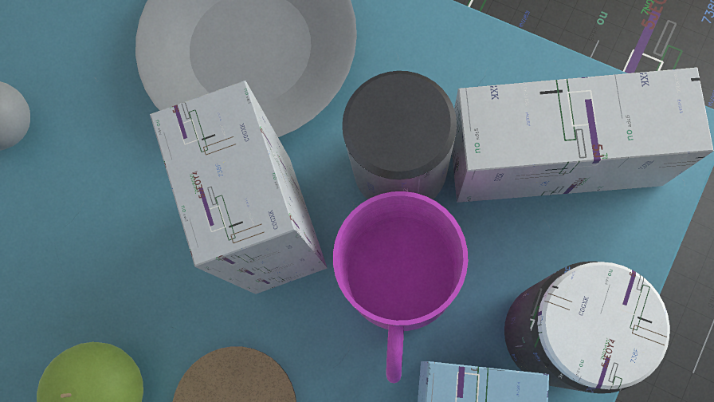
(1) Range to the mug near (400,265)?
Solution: 530 mm.
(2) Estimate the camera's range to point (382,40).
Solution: 577 mm.
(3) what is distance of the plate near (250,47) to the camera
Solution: 579 mm.
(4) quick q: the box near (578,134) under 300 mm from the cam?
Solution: No.
